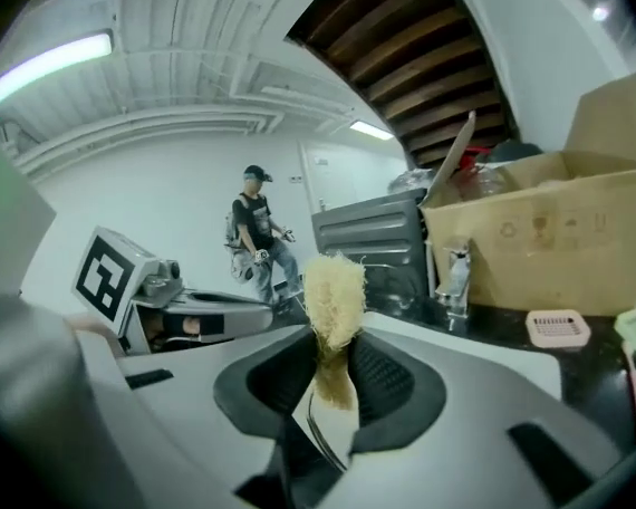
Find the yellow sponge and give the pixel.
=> (333, 298)
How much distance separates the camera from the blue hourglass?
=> I can't find the blue hourglass in this picture.
